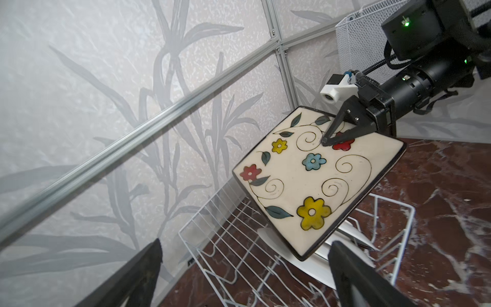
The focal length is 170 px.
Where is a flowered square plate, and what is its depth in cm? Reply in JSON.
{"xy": [305, 181], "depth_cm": 28.3}
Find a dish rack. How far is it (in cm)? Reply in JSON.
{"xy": [251, 277], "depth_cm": 44.0}
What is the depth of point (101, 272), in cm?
42.9
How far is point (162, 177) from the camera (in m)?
0.501
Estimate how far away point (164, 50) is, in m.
0.461
